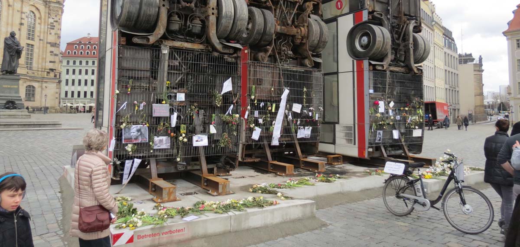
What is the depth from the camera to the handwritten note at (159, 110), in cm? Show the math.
Opposite edges: (152, 110), (169, 110)
Physical size parallel to the image plane ≈ 31.2 cm
Size in pixels = 169 - 152 = 17 px
Focal length ≈ 320 px
Distance from the camera = focal length * physical size / size in pixels = 320 * 31.2 / 17 = 587.3 cm
